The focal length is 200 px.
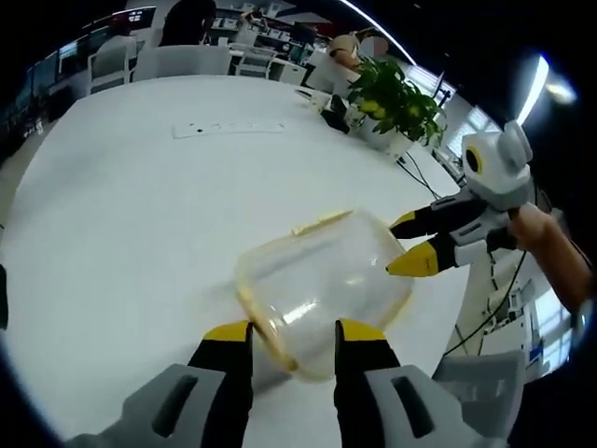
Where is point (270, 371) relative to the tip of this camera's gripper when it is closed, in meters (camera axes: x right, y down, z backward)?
(-0.020, 0.080, -0.023)

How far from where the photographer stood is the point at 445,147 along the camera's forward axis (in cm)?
351.4

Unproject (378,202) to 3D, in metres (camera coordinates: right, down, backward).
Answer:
(0.176, -0.060, -0.393)

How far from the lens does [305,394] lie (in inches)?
5.60

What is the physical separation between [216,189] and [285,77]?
10.735 ft

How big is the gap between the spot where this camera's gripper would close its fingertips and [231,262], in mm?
101

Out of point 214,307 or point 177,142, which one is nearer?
point 214,307

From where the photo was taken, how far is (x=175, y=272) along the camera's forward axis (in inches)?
6.65

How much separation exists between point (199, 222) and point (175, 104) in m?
0.403

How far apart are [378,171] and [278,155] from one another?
30.2 cm

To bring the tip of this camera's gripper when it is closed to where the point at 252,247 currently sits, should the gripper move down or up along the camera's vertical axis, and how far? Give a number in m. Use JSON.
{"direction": "up", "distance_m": 0.031}

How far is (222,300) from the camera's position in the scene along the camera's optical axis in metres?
0.173

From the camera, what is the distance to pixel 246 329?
96 mm

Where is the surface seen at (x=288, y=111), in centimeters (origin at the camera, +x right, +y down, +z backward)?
(-2.2, -36.9, -53.6)

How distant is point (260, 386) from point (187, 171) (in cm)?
28.4

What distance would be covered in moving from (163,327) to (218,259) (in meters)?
0.093

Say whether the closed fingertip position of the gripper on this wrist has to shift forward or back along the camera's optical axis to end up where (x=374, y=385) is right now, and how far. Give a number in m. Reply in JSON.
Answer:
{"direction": "back", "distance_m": 0.077}

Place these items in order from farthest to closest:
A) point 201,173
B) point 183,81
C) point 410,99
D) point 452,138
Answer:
point 452,138
point 183,81
point 410,99
point 201,173

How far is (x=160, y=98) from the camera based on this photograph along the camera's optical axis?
1.191 ft

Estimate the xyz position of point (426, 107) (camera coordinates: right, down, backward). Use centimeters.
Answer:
(41.0, -38.3, -42.6)

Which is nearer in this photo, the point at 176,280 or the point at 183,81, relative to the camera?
the point at 176,280

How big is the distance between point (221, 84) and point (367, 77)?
0.522 metres

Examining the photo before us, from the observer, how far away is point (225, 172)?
0.904ft

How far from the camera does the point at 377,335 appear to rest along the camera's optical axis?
0.086 metres

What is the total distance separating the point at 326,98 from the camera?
0.583 meters

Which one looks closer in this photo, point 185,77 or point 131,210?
point 131,210

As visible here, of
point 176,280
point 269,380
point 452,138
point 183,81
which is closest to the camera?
point 269,380
